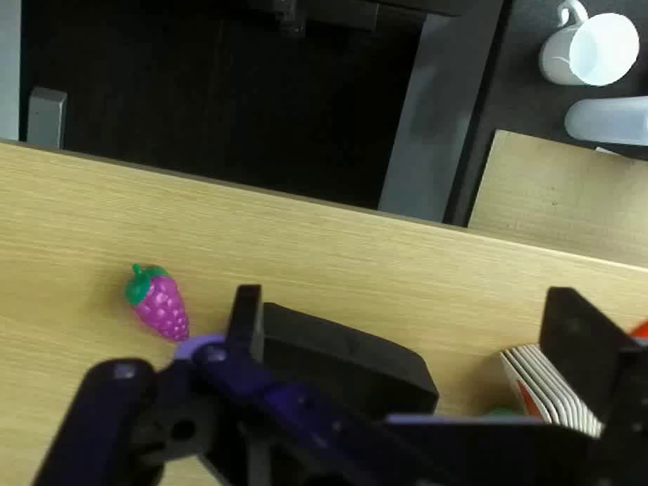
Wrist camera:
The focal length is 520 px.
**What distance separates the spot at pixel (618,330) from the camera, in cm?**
Roughly 13.1 cm.

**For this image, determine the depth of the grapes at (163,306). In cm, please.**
About 43.3 cm.

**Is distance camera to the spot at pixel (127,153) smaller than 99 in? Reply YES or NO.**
YES

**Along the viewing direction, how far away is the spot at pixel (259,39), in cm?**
It's roughly 115.4 cm from the lens.

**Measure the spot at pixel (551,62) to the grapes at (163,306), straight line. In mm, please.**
It comes to 512 mm.

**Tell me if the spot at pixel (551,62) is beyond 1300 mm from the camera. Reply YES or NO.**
NO

